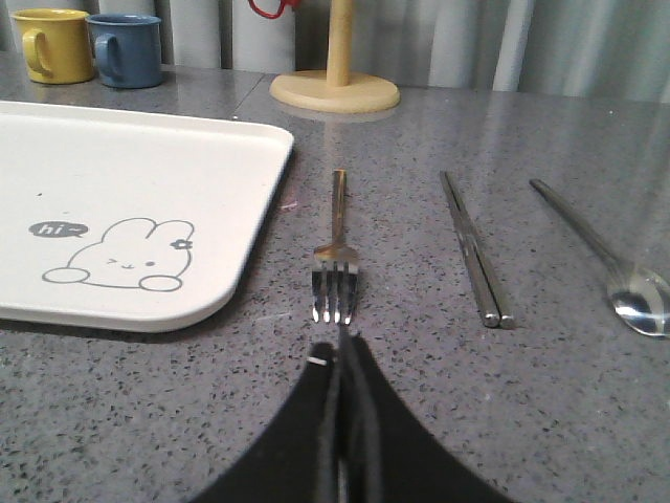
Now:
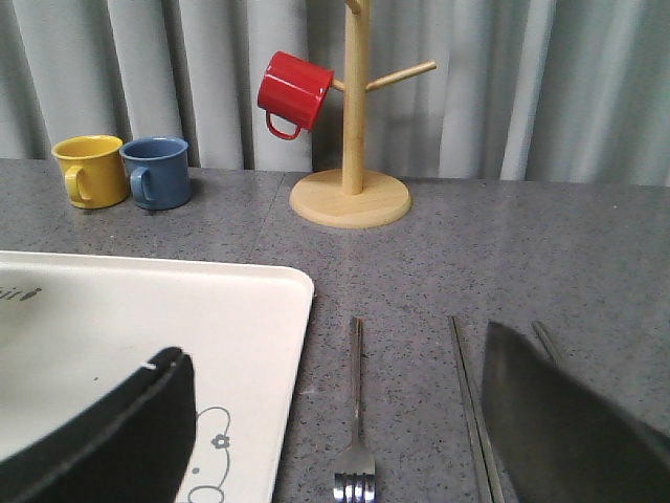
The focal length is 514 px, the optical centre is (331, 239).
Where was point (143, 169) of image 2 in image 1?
[110, 35]
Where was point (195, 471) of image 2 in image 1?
[149, 264]
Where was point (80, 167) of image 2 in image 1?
[39, 30]
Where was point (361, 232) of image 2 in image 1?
[346, 115]
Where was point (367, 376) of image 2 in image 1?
[351, 209]
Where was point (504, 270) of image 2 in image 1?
[498, 146]
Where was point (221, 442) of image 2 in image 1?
[182, 245]
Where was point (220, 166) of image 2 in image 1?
[196, 64]
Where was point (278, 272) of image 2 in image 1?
[255, 130]
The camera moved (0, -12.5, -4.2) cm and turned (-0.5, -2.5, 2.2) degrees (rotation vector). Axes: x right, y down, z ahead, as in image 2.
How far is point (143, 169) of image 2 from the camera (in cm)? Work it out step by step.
In image 1: (110, 35)
Lens distortion: small
With the camera's turn undone = (110, 35) rotated by (0.5, 2.5, -2.2) degrees = (128, 42)
Disparity in y = 42 - 169 = -127 px
Pixels from centre = 42 - 239 = -197 px
Depth = (focal length · move down - pixels from centre · move ahead) / disparity = (514 · (-12.5) - (-197) · (-4.2)) / (-127) = (-6425 - 827.4) / (-127) = -7252.4 / (-127) = 57.1 cm
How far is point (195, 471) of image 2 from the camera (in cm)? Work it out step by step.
In image 1: (149, 264)
Lens distortion: small
With the camera's turn undone = (149, 264) rotated by (0.5, 2.5, -2.2) degrees = (175, 266)
Disparity in y = 266 - 471 = -205 px
Pixels from centre = 266 - 239 = 27 px
Depth = (focal length · move down - pixels from centre · move ahead) / disparity = (514 · (-12.5) - 27 · (-4.2)) / (-205) = (-6425 - (-113.4)) / (-205) = -6311.6 / (-205) = 30.8 cm
